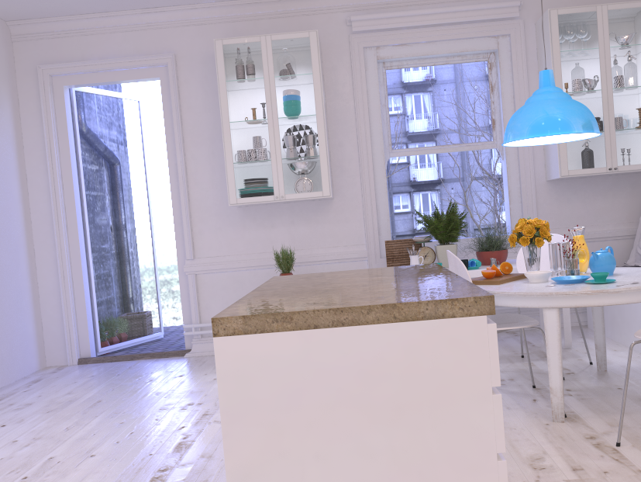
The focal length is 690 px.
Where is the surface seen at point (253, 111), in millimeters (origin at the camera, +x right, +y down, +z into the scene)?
(-523, -1018, 5451)

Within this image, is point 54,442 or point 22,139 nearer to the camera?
point 54,442

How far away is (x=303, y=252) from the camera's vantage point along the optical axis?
19.2ft

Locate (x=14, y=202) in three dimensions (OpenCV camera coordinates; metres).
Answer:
(-2.50, -0.32, 5.73)

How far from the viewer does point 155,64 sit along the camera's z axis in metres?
5.88

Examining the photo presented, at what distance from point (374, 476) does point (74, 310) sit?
497 cm

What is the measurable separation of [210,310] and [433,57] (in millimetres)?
2883

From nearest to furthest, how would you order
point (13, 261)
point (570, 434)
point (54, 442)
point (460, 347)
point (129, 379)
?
point (460, 347) < point (570, 434) < point (54, 442) < point (129, 379) < point (13, 261)

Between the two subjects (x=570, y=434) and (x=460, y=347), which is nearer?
(x=460, y=347)

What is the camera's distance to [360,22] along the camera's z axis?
5694mm

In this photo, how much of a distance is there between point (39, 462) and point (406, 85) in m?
4.09

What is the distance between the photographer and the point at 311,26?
5803mm

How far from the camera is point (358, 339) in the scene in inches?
62.1

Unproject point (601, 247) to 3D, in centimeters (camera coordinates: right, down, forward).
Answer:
(238, 5, 572)

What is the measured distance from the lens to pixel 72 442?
3644 millimetres

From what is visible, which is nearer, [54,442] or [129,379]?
[54,442]

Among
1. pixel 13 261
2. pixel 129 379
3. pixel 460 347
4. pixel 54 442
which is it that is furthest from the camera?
pixel 13 261

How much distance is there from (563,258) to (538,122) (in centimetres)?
77

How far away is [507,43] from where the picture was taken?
18.9 feet

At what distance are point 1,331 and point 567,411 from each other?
4179mm

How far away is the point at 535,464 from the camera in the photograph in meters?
2.72

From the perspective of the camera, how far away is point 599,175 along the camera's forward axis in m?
5.43

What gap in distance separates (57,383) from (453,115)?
152 inches
